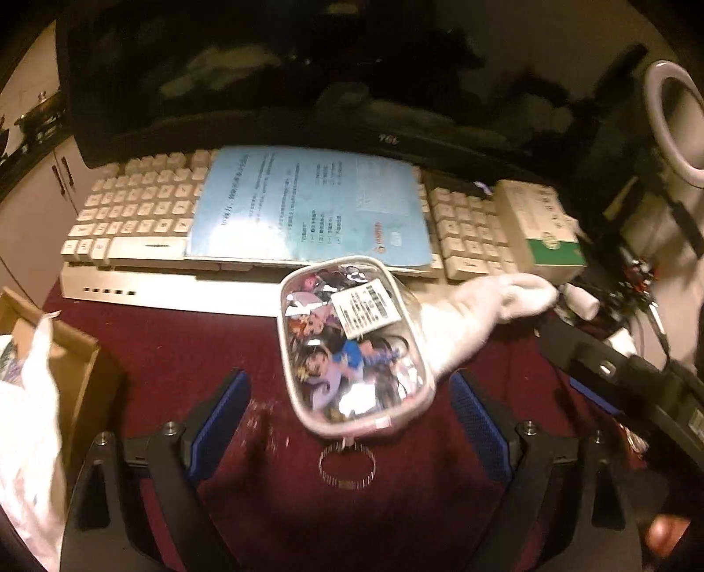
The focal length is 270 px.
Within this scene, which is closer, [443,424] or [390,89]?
[443,424]

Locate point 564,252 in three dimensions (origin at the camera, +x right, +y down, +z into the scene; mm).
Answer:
(186, -37, 179)

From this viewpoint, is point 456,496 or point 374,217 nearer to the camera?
point 456,496

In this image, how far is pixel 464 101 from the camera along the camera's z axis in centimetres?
16.8

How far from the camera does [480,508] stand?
0.355ft

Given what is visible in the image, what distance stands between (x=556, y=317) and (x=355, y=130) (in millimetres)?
248

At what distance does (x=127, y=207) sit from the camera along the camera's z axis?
164mm

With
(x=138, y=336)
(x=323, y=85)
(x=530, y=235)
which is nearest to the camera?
(x=138, y=336)

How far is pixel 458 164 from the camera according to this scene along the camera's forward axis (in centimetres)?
22.8

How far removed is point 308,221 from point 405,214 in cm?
7.2

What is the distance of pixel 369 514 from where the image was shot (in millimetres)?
105

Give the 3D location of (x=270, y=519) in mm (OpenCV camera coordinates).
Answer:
(-40, 112, 96)

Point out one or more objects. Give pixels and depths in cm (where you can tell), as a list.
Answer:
- cardboard box (66, 352)
- small key ring (348, 467)
- clear zip pouch (352, 343)
- dark monitor (264, 75)
- blue sheet (308, 207): 18.0 cm
- dark red cloth (176, 361): 13.8 cm

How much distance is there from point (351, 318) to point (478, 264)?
0.123m

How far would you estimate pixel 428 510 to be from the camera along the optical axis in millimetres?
108

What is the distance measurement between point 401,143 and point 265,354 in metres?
0.207

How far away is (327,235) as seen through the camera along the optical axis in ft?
0.576

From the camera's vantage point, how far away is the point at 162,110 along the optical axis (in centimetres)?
15.3
